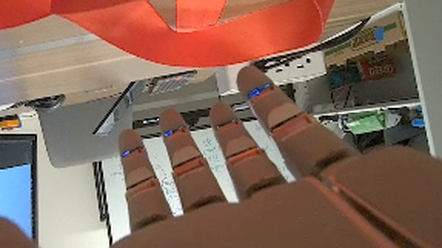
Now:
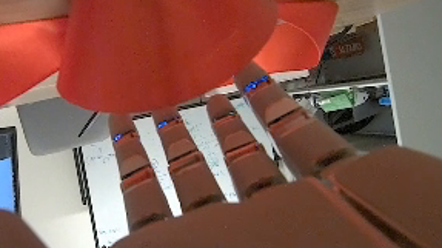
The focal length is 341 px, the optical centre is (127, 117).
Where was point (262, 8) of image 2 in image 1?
out of view
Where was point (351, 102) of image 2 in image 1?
[382, 124]
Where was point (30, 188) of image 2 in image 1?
[48, 200]
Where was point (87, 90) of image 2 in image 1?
out of view
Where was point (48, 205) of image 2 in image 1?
[66, 219]
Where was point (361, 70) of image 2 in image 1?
[393, 92]
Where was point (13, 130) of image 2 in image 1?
[34, 137]
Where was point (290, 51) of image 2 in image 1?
[297, 25]
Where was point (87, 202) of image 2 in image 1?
[104, 219]
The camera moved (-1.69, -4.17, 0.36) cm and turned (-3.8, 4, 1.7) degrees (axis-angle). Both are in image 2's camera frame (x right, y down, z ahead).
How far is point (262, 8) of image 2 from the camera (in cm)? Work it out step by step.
Same point in image 1: out of view, so can't triangulate
Depth by eye ≈ 11.6 cm
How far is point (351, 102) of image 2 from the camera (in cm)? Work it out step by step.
Same point in image 1: (382, 124)
Lens distortion: small
Without the rotation = (382, 124) rotated by (3.8, -4, -1.7) degrees = (347, 95)
Parallax in y = 95 - 102 = -7 px, too small to triangulate
Depth by eye ≈ 151.6 cm
